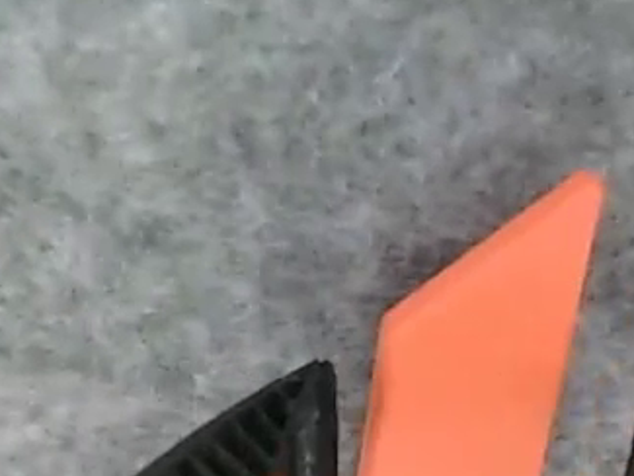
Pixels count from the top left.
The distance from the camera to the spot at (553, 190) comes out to 4.7 in.
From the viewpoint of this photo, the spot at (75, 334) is 5.2 in away.
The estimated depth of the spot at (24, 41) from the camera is 4.8 in.
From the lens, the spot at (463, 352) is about 4.6 in away.
